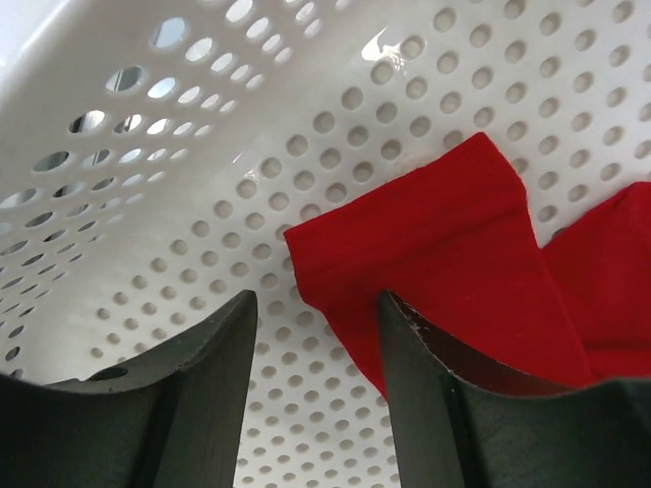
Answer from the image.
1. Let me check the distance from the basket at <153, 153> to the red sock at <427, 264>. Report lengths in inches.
Roughly 3.8 in.
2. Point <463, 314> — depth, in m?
I'd estimate 0.147 m.
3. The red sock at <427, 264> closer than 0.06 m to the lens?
No.
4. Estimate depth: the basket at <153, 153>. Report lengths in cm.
10.7 cm, roughly.
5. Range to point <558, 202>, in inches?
5.4 in from the camera.
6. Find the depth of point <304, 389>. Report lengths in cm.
Depth: 17.1 cm.
